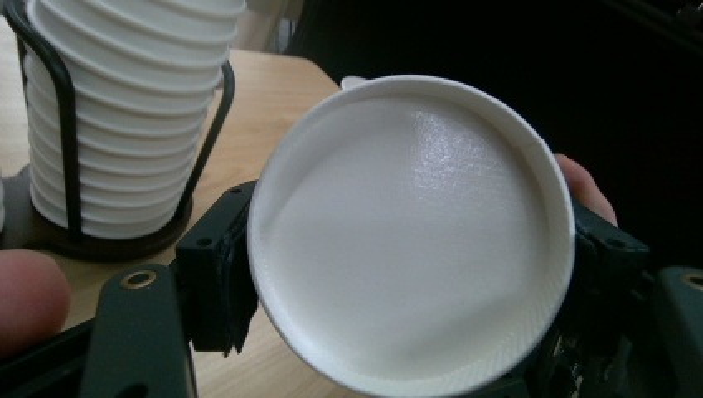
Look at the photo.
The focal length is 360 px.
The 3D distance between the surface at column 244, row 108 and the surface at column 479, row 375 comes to 42.6 centimeters.
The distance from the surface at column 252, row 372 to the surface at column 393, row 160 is 19.6 centimeters.
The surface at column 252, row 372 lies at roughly 22.5 centimeters from the camera.
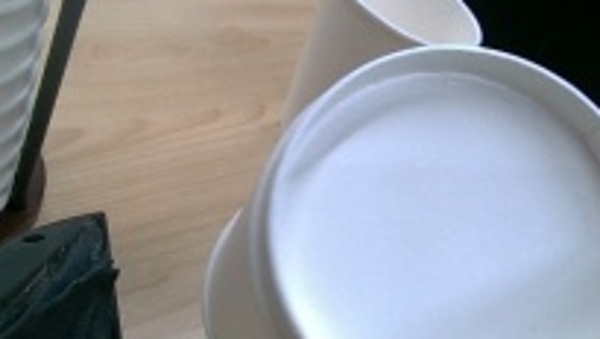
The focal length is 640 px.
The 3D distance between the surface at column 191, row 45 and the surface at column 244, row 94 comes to 5.1 centimeters.
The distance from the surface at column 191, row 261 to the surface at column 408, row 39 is 14.5 centimeters.
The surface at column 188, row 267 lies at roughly 29.5 centimeters from the camera.
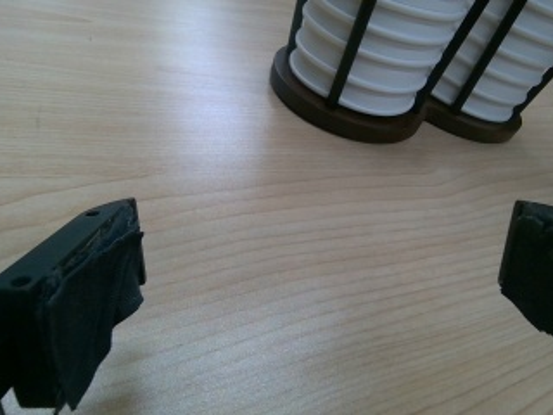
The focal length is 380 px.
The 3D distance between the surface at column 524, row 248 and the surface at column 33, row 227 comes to 14.8 centimeters.
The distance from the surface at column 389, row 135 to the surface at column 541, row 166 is 13.0 centimeters.
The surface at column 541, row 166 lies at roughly 26.4 centimeters from the camera.
